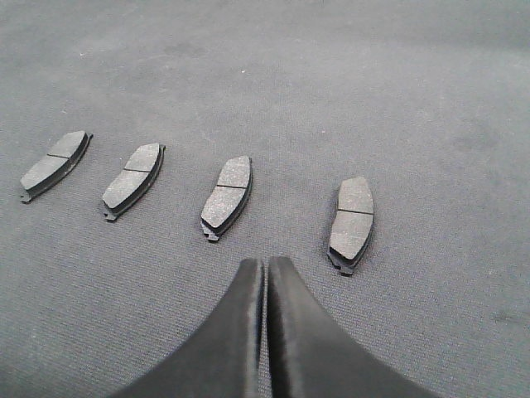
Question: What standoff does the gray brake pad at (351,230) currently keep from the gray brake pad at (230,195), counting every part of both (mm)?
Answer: 87 mm.

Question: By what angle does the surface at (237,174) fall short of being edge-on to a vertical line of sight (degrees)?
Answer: 89 deg.

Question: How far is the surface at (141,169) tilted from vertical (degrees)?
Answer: 90 deg.

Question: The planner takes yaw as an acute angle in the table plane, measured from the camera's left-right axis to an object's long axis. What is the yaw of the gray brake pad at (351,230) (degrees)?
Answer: 75 deg.

